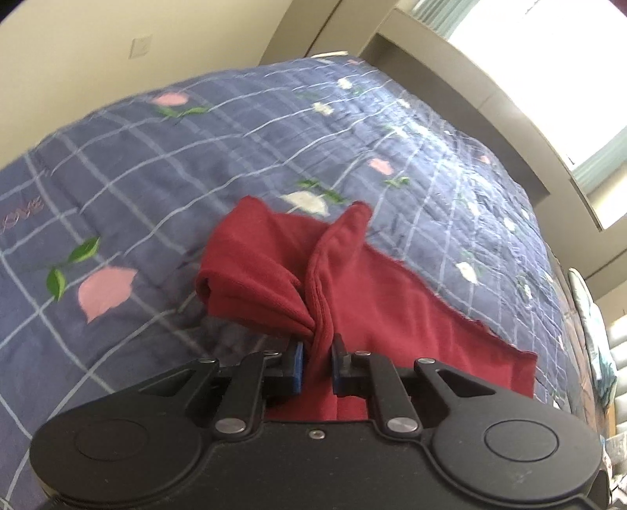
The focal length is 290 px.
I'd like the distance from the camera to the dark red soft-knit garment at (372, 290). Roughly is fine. about 282 millimetres
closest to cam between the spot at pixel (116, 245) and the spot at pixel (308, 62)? the spot at pixel (116, 245)
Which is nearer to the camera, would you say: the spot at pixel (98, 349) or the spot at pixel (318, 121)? the spot at pixel (98, 349)
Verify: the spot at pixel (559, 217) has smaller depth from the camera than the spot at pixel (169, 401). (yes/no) no
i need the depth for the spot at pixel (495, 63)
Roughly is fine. about 1316 millimetres
